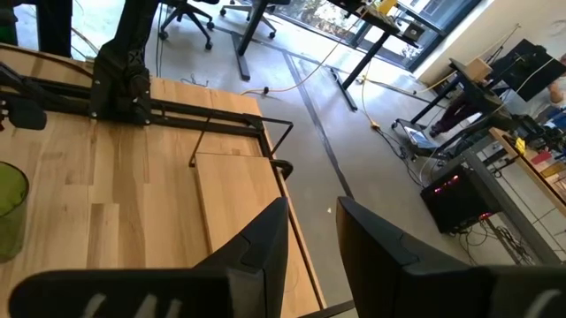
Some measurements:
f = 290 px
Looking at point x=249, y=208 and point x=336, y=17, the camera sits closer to point x=249, y=208.
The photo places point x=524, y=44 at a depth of 2.7m.
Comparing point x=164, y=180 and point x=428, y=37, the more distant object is point x=428, y=37.
